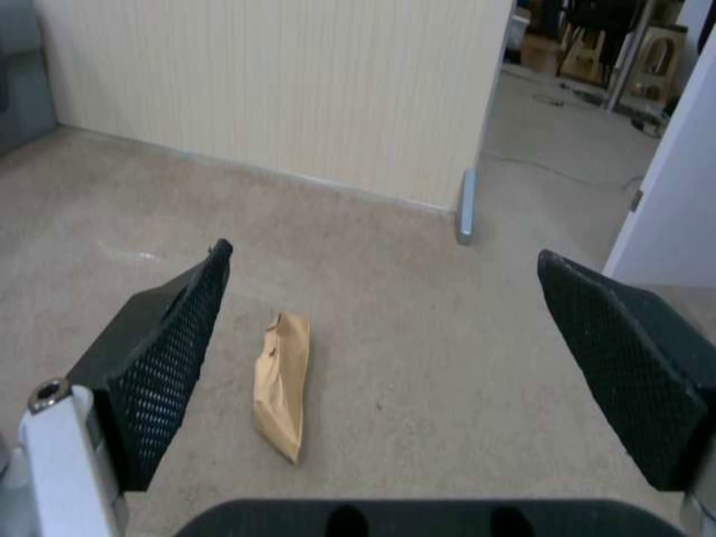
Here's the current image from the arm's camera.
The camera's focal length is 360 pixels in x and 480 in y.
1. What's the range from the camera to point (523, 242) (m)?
about 1.062m
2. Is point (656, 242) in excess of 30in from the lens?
yes
